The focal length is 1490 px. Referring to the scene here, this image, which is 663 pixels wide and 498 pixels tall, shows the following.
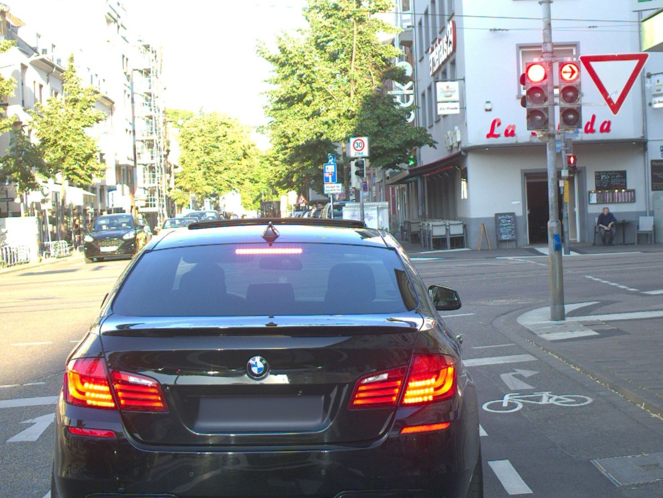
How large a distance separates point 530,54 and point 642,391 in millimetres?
36319

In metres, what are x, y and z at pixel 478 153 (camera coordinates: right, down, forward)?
(4.64, -2.99, 46.97)

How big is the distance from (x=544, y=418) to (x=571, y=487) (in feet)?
8.24

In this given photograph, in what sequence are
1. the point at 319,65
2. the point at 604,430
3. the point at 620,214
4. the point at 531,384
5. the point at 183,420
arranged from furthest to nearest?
1. the point at 319,65
2. the point at 620,214
3. the point at 531,384
4. the point at 604,430
5. the point at 183,420

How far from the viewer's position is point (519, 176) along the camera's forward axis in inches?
1841

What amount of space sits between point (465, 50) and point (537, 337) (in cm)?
3368

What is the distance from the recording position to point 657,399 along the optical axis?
10.6 m

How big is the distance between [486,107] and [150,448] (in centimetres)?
4176

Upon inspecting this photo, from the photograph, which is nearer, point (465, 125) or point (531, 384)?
point (531, 384)

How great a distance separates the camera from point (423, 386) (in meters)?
5.77

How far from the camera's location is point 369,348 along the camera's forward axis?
5.74 m

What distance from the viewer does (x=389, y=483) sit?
5652 millimetres

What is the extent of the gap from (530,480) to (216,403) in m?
3.13

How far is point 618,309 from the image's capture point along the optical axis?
1942 cm

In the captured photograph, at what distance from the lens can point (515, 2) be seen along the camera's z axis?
46639 millimetres

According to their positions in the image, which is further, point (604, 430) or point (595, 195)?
point (595, 195)

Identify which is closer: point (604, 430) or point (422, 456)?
point (422, 456)

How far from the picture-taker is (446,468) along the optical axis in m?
5.71

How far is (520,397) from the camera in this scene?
37.7ft

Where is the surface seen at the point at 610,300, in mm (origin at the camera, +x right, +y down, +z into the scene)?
(3990, 729, 21221)

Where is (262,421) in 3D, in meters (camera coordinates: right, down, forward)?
(-0.27, 0.66, 5.79)

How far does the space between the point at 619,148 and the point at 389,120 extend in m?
7.91

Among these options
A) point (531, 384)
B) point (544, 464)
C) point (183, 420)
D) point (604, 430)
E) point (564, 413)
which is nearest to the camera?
point (183, 420)
